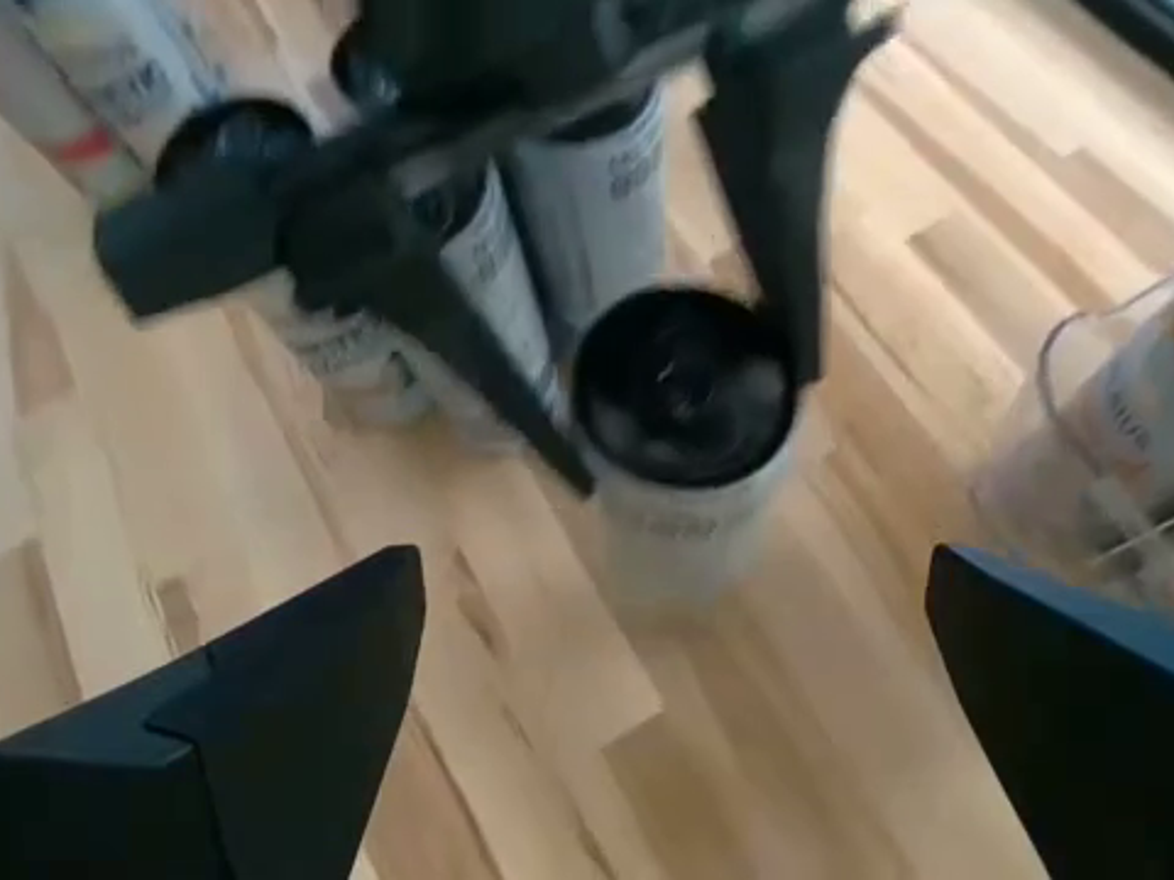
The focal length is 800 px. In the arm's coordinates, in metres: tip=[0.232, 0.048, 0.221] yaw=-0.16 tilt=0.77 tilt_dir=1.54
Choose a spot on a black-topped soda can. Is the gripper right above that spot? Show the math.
Black-topped soda can: pixel (343, 365)
Going straight down, the gripper lands at: (707, 710)
Gap right in the picture: about -0.144 m
Gap up in the picture: about 0.131 m
Picture right, in the arm's axes = (cos(yaw), sin(yaw)) = (cos(-0.16), sin(-0.16)) = (0.987, -0.159)
Picture up, in the arm's axes = (-sin(yaw), cos(yaw)) = (0.159, 0.987)
Move = gap right * picture right + gap up * picture up = -0.144 * (0.987, -0.159) + 0.131 * (0.159, 0.987) = (-0.121, 0.152) m
Target = tip + move = (0.232, 0.048) + (-0.121, 0.152) = (0.111, 0.200) m
Distance to move = sqrt((-0.121)^2 + 0.152^2) = 0.194 m
Lined up (within 0.02 m)? 0.194 >= 0.02, so no
